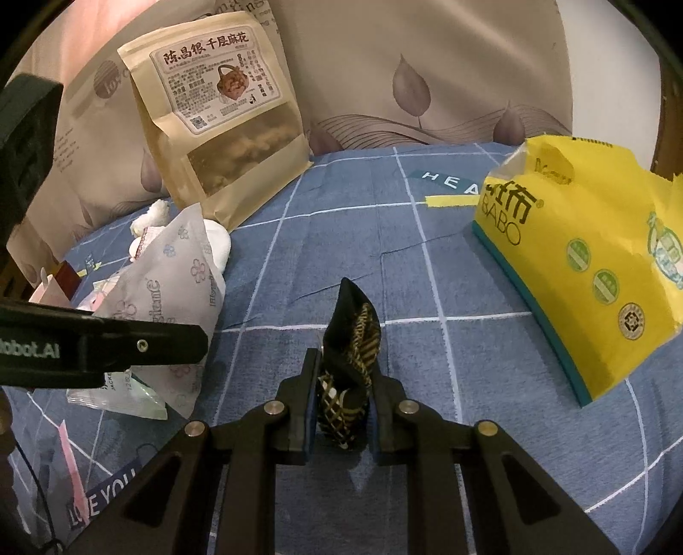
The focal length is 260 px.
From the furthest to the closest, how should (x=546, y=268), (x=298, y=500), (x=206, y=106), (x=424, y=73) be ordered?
(x=424, y=73) → (x=206, y=106) → (x=546, y=268) → (x=298, y=500)

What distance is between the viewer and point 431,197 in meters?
0.23

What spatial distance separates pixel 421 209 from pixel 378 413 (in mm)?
186

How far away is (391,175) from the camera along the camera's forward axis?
264 millimetres

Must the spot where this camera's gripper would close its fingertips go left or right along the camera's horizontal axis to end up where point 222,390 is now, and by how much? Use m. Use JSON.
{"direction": "left", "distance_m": 0.069}

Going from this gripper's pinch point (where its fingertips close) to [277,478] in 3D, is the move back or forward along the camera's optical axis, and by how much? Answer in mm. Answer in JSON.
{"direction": "back", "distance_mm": 32}

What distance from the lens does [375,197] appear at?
9.41 inches

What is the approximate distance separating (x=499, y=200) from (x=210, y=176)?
0.786 feet

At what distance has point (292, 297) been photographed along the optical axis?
0.567 feet

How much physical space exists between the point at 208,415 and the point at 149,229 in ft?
0.49

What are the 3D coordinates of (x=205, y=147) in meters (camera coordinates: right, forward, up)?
(-0.123, 0.192, 0.130)

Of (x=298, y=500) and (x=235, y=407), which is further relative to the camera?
(x=235, y=407)

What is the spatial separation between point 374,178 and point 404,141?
0.431ft

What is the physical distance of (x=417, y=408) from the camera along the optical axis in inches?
2.97

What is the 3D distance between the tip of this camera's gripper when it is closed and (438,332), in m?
0.06

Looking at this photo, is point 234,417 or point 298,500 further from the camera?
point 234,417

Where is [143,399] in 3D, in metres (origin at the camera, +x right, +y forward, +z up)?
(-0.122, 0.118, -0.068)

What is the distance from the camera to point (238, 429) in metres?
0.07

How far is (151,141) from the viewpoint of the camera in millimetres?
179

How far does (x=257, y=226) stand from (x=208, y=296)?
0.13 metres

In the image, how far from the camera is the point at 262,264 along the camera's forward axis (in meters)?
0.20

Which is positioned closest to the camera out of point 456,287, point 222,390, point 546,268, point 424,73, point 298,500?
point 298,500

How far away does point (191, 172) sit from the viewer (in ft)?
0.63

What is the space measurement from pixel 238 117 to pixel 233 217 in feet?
0.36

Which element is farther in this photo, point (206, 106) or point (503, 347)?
point (206, 106)

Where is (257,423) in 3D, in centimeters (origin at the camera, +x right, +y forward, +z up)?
(-2.5, 6.9, -4.0)

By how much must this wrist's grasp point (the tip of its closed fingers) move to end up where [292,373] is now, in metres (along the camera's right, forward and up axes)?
(-0.027, 0.007, -0.009)
